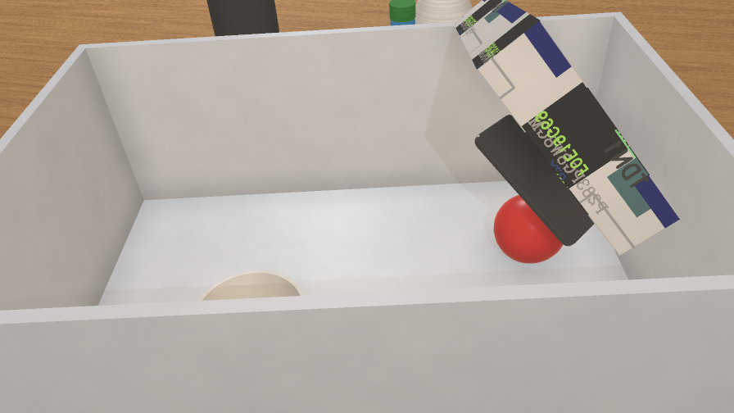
please estimate depth for point column 578, row 156 roughly 422 millimetres
What is the distance between the box at column 564, row 122 and the phone at column 533, row 179, measured point to point? roughly 211 millimetres
Along the viewing direction, how far away is the phone at column 533, row 179? roughly 619 millimetres
Let me know the depth of the box at column 564, row 122. roughly 413 millimetres
Compute the depth of point column 441, row 165 in camera coordinates. roughly 761 millimetres
Compute the depth of point column 454, row 193 in camera coordinates. roughly 765 millimetres
